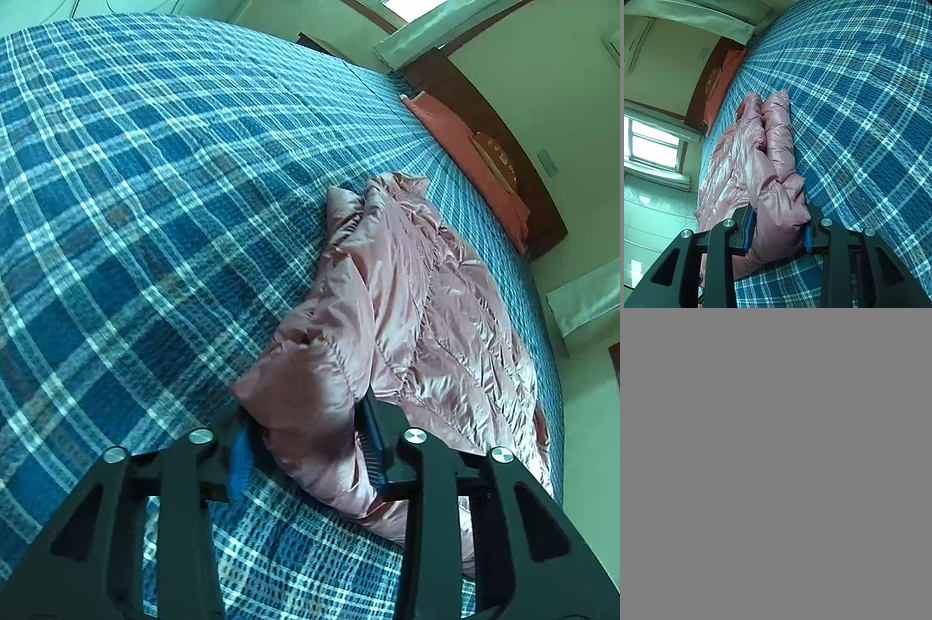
From where this photo was taken, how far away is the surface at (665, 163)? Answer in a sentence.
Answer:
The distance from the camera to the surface at (665, 163) is 2.38 meters.
Is the surface at (679, 101) nearer the camera than the surface at (717, 69) is? Write 1 for yes and 0 for no.
Answer:
0
Tell me the distance between the surface at (717, 69) and the surface at (657, 212). Answer in a sentence.
Answer:
The distance of the surface at (717, 69) from the surface at (657, 212) is about 2.60 meters.
Distance of the surface at (674, 158) from camera < 4 meters? Write 1 for yes and 0 for no.
Answer:
1
distance camera the surface at (683, 151)
Answer in a sentence.
Answer:
The camera sees the surface at (683, 151) at a depth of 2.27 meters.
